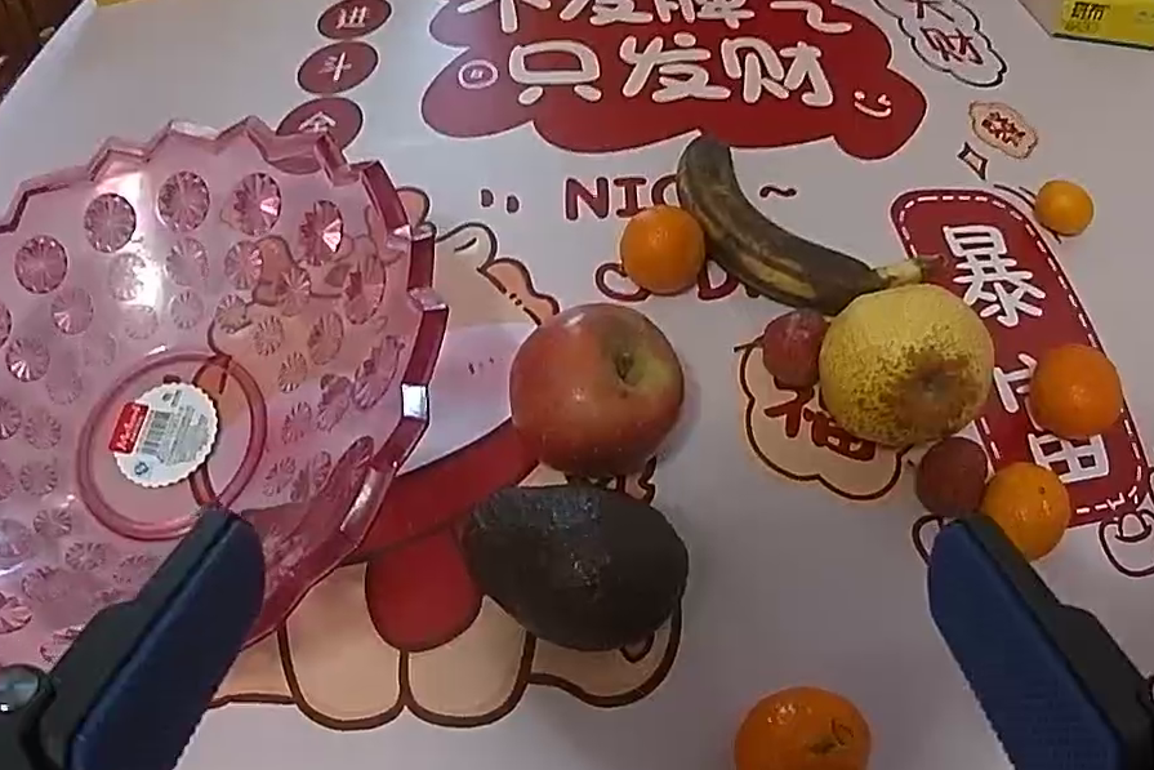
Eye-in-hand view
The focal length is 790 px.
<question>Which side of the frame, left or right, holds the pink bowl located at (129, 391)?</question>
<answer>Left.</answer>
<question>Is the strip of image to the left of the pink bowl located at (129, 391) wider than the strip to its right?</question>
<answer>No.</answer>
